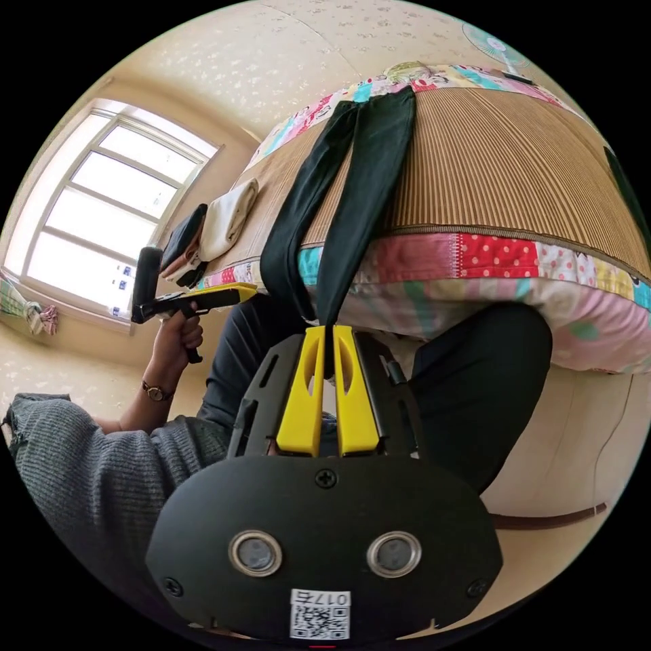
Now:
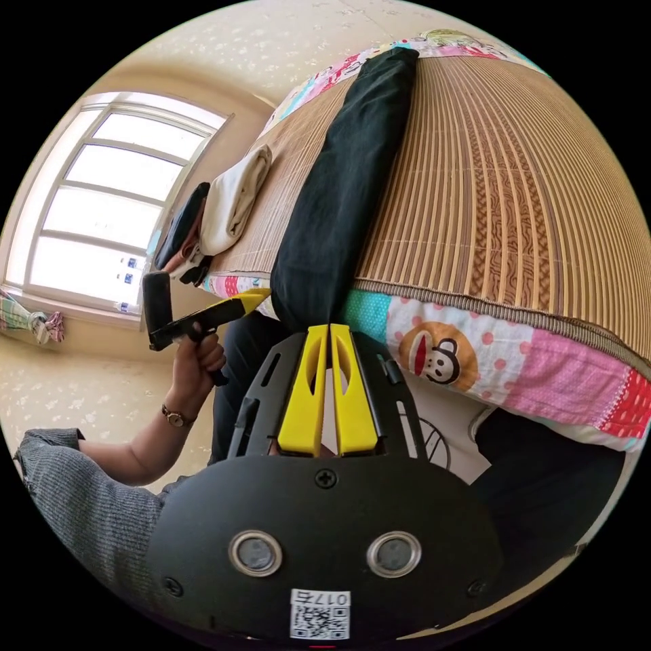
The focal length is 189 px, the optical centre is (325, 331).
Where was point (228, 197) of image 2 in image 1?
[226, 215]
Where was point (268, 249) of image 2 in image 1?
[257, 245]
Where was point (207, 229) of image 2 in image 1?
[206, 239]
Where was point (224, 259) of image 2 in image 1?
[220, 261]
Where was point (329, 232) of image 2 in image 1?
[292, 227]
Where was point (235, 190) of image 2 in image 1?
[233, 210]
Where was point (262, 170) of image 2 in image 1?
[252, 197]
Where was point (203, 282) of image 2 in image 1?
[197, 284]
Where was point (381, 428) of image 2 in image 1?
on the gripper
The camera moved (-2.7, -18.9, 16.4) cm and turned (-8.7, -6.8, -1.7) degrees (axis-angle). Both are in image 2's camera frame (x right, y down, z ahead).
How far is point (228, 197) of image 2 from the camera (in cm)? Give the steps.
In image 1: (226, 215)
Lens distortion: too large to triangulate
Estimated depth ≈ 47.3 cm
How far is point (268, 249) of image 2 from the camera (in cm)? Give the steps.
In image 1: (257, 245)
Lens distortion: too large to triangulate
Estimated depth ≈ 33.4 cm
